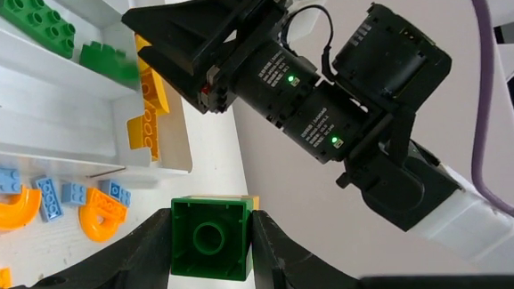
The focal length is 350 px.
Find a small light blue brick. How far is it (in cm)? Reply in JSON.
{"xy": [73, 196], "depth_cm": 27.1}
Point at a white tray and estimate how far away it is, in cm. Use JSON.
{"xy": [26, 108], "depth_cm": 25.3}
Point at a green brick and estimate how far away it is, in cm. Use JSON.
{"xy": [18, 4], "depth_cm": 25.3}
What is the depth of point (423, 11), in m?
0.72
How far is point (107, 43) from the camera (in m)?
0.36
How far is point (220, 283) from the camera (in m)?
0.54
